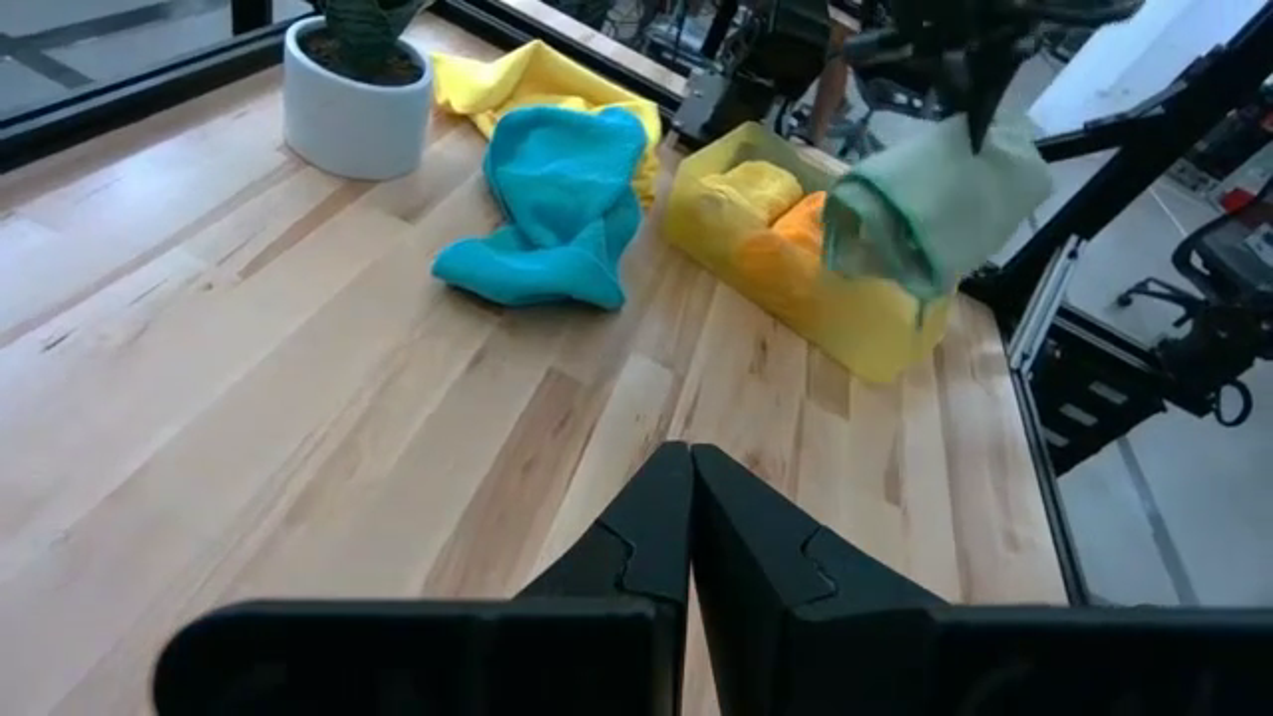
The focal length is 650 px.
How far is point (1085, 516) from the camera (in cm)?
199.7
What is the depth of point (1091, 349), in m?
0.728
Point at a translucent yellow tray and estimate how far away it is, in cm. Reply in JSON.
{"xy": [856, 315], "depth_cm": 52.1}
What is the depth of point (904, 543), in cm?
43.5
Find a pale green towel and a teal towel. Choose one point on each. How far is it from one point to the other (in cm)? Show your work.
Pale green towel: pixel (929, 205), depth ≈ 44.7 cm
Teal towel: pixel (563, 152), depth ≈ 52.1 cm
Difference in the image plane ≈ 27.1 cm
Depth difference = 52.1 − 44.7 = 7.4 cm
Total distance = √(difference in the image plane² + depth difference²) = √(27.1² + 7.4²) = 28.1 cm
